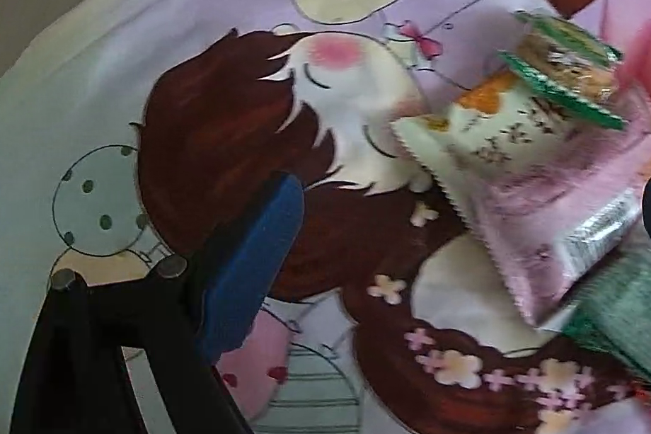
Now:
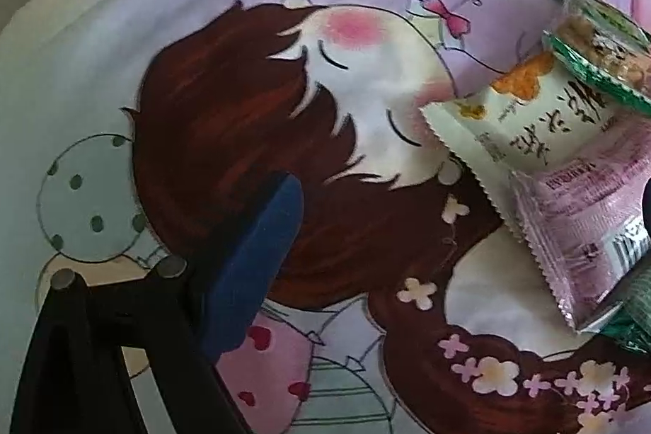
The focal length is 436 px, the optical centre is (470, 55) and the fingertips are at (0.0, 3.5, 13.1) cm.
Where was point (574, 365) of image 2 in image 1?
[535, 362]
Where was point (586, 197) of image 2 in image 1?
[537, 200]
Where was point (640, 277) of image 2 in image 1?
[594, 278]
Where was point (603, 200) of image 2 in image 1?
[554, 202]
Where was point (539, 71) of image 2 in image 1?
[501, 88]
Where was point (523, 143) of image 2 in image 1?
[485, 153]
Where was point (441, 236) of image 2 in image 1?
[410, 238]
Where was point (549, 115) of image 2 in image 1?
[511, 128]
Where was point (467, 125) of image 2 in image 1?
[434, 137]
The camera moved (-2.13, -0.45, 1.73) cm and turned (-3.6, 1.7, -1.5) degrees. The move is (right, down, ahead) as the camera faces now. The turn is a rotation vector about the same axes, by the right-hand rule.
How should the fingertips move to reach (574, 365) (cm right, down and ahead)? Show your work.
Match in image 1: (535, 362)
Lens distortion: too large to triangulate
Estimated depth ≈ 13.5 cm
Right of the camera ≈ 4.1 cm
Down from the camera ≈ 12.1 cm
Offset = (right, down, depth) − fingertips = (4.1, 12.1, 13.5) − (0.0, 3.5, 13.1) = (4.1, 8.6, 0.4) cm
Between the fingers? no
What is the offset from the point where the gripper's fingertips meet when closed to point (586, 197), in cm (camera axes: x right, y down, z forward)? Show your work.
Match in image 1: (537, 200)
Lens distortion: small
Without the rotation = (537, 200) rotated by (3.6, -1.7, 1.5) degrees = (519, 171)
Parallax in x = 519 − 586 = -67 px
Pixels from centre = 519 − 470 = 49 px
Depth = (focal length × move right − pixels from centre × move ahead) ÷ parallax = (436 × (-2.13) − 49 × 1.73) ÷ (-67) = (-928.68 − 84.77) ÷ (-67) = -1013.45 ÷ (-67) = 15.1 cm
Right of the camera ≈ 4.3 cm
Down from the camera ≈ 5.2 cm
Offset = (right, down, depth) − fingertips = (4.3, 5.2, 15.1) − (0.0, 3.5, 13.1) = (4.3, 1.7, 2.0) cm
Between the fingers? no
